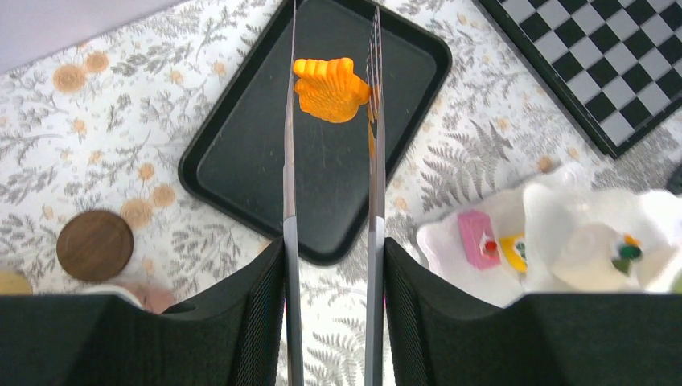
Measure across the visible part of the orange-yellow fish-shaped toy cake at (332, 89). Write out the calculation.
Physical span ≈ 3.4 cm
Edge pixels: (294, 91), (369, 89)
Span in pixels = √((369 − 294)² + (91 − 89)²) = 75 px
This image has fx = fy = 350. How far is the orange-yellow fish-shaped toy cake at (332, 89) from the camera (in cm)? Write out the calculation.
Depth = focal length × physical span ÷ span in pixels = 350 × 3.4 ÷ 75 = 15.9 cm
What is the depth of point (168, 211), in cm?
44.0
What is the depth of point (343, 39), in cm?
47.9
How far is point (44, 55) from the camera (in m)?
0.450
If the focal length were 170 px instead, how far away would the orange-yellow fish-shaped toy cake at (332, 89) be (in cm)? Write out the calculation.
Depth = focal length × physical span ÷ span in pixels = 170 × 3.4 ÷ 75 = 7.7 cm
